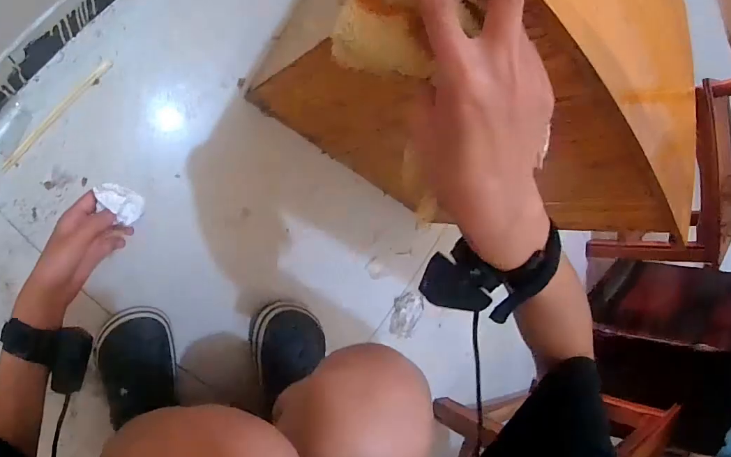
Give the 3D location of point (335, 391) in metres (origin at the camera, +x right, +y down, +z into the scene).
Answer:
(-0.014, 0.109, 0.273)

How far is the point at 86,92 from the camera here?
1.553 ft

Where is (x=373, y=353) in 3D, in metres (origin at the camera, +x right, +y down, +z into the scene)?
(0.009, 0.090, 0.302)

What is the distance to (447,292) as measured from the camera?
0.988ft

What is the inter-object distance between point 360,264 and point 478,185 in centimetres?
51.8

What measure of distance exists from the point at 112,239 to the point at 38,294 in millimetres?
108

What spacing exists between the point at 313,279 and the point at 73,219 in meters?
0.396

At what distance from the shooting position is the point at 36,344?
317 millimetres

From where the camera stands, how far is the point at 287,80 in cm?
46.9

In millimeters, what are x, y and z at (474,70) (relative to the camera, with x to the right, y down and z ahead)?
(57, -74, 199)

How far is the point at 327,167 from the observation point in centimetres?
69.3

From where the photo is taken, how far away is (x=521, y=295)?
0.920 ft

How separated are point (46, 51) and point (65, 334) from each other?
374 mm

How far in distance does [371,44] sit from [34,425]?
45.8 centimetres

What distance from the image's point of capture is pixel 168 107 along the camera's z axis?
1.763 feet

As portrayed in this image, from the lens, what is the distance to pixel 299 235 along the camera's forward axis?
0.669 meters

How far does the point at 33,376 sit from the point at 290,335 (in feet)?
1.171

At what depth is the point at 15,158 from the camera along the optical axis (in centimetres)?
42.7
